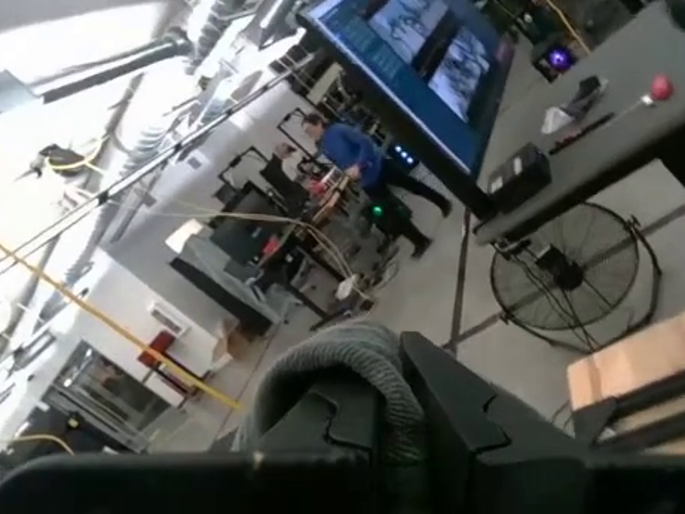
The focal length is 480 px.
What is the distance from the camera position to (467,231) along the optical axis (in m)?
3.837

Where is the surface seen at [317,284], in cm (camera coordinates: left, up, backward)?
(26.1, -28.3, -493.3)

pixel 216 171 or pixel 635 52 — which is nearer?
pixel 635 52

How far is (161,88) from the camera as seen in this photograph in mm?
4583

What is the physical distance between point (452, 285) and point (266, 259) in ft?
6.409

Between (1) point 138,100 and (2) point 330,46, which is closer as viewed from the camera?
(2) point 330,46

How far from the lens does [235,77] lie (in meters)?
4.760

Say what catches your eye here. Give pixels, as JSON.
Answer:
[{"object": "hat", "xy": [366, 351]}]

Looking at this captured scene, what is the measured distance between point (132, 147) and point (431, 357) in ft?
16.007

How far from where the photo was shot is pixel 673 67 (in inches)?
32.24

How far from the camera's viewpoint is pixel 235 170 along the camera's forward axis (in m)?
4.769

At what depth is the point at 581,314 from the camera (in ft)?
6.188

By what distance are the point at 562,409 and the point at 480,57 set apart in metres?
1.355

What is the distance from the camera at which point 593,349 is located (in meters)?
1.919

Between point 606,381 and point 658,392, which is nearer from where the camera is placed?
point 658,392

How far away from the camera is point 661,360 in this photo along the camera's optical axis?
0.614 m

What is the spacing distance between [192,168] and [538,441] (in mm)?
4952

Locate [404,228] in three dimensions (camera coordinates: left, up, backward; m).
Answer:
(-0.605, 0.280, -4.708)
